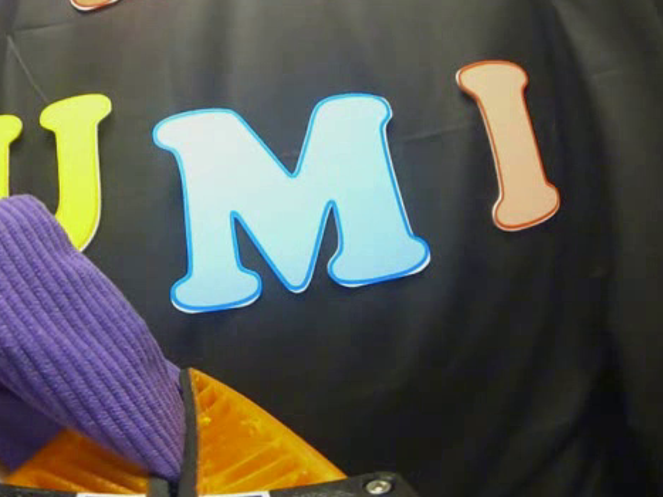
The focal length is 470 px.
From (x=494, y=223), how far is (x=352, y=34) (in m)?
0.402

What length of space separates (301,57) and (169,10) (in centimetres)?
26.1

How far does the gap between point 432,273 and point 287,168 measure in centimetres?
26.9

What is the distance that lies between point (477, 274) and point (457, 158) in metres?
0.194

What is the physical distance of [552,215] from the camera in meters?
0.680

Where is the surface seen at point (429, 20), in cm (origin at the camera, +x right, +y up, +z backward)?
(20.0, 41.9, -68.5)

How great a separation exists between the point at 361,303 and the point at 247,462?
1.765 feet

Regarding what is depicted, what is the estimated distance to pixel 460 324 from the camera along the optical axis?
655mm

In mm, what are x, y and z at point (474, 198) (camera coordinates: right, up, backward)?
(220, 74, -660)

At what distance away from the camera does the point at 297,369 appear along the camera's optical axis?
2.009 ft

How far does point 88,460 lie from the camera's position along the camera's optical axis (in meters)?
0.085

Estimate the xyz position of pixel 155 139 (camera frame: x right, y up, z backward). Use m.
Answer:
(-0.257, 0.181, -0.613)

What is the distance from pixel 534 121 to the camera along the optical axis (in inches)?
26.97

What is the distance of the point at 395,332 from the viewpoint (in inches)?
25.03

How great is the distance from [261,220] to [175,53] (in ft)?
1.140

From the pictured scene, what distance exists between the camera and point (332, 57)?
0.654 meters

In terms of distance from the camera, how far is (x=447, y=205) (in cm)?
65.2

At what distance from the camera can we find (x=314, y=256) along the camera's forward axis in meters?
0.615
